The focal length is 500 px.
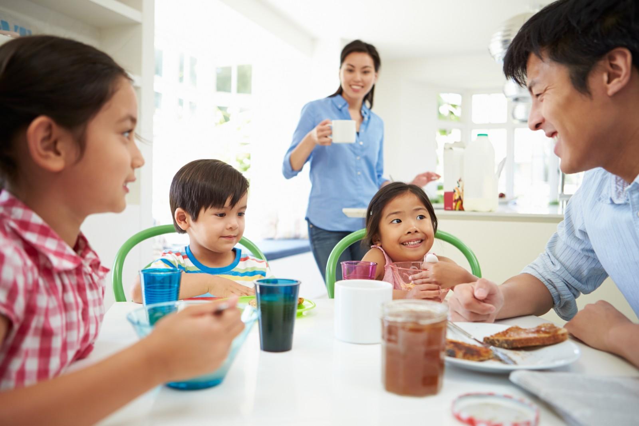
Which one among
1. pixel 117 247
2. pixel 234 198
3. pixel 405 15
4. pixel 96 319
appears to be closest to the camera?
pixel 96 319

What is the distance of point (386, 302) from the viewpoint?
2.14 feet

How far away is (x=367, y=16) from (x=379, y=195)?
14.3 feet

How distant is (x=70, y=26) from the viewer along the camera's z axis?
256 cm

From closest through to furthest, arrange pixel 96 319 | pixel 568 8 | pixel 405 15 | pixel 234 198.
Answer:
1. pixel 96 319
2. pixel 568 8
3. pixel 234 198
4. pixel 405 15

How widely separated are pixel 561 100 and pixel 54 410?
0.94m

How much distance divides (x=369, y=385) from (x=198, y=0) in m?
4.03

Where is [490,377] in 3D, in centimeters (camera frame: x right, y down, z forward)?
(24, 23, 71)

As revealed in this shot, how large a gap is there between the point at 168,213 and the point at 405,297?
3.51 m

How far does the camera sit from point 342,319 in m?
0.87

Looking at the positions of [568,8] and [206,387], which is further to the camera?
[568,8]

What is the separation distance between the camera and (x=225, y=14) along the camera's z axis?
4410mm

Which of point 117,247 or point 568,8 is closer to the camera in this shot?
point 568,8

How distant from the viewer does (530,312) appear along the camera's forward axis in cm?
110

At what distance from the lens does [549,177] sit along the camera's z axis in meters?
7.70

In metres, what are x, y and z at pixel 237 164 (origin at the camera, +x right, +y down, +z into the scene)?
(-0.90, -0.53, 5.50)

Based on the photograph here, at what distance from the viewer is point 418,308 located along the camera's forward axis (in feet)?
2.13

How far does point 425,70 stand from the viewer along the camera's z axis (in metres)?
7.38

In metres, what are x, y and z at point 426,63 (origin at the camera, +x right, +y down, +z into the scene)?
(1.57, -2.19, 7.37)

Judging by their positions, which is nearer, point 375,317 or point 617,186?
point 375,317

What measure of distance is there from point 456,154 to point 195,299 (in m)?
2.20

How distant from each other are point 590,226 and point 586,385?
58 cm

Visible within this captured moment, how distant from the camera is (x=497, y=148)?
26.1ft
